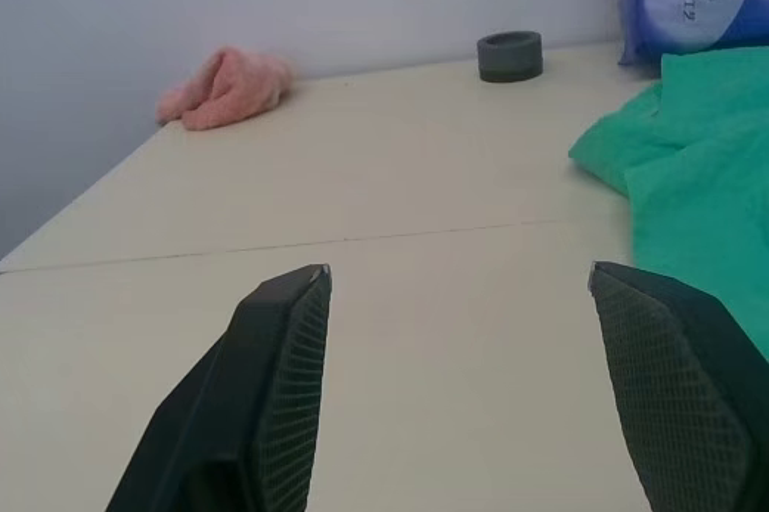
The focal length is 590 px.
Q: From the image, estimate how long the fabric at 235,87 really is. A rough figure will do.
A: around 0.15 metres
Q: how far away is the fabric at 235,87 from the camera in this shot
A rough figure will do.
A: Estimated at 0.58 metres.
